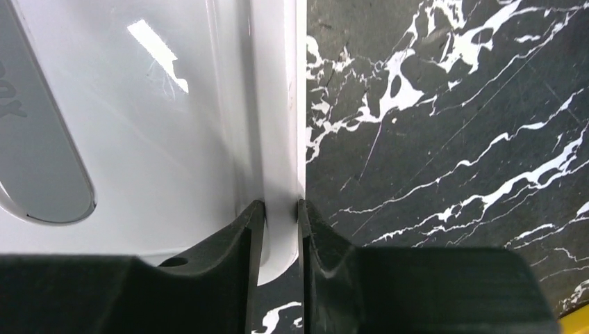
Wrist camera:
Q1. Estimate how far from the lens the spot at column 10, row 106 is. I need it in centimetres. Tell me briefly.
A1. It's 11.9 cm away.

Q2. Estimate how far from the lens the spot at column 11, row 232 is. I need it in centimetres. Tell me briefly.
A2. It's 14.3 cm away.

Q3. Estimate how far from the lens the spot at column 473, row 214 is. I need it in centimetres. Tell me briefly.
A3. It's 18.9 cm away.

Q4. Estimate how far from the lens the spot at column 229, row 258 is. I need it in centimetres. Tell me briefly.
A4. It's 8.9 cm away.

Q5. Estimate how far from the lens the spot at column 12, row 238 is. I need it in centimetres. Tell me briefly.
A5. It's 14.4 cm away.

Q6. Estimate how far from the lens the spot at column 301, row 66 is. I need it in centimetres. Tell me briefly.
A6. It's 12.7 cm away.

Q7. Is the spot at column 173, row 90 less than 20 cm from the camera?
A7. Yes.

